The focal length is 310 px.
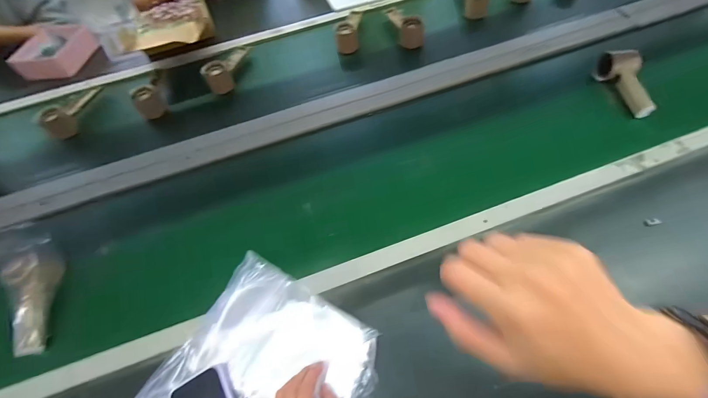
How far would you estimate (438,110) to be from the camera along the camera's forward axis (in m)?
1.05

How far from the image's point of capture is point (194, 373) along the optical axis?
1.411 ft

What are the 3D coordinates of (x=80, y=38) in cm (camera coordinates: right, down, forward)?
(-75.8, -44.5, 87.0)

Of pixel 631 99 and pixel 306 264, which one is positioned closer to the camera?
pixel 631 99

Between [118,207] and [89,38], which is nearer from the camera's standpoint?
[118,207]

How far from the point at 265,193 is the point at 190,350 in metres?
0.56

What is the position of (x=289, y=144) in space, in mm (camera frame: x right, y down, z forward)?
(-207, -176, 1010)

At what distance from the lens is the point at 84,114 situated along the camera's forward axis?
759 millimetres

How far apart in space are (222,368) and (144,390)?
0.10 m

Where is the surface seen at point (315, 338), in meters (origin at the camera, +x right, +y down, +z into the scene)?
(-0.056, 0.202, 0.455)

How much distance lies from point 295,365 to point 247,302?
11.2 centimetres

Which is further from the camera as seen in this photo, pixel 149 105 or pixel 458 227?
pixel 149 105

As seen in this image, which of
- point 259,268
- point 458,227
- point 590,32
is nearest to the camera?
point 259,268

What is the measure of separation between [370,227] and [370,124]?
357 millimetres

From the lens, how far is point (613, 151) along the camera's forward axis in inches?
29.03

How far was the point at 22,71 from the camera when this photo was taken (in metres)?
0.80

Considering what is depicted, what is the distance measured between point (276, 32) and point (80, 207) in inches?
24.53

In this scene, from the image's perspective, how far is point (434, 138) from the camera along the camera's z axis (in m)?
1.05

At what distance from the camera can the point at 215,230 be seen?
0.81 meters

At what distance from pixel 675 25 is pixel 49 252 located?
1.57m

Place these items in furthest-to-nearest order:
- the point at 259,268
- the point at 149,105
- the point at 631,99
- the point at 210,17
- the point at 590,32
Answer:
the point at 210,17
the point at 590,32
the point at 149,105
the point at 631,99
the point at 259,268

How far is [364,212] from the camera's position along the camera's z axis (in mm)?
1087

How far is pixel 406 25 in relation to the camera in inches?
30.07
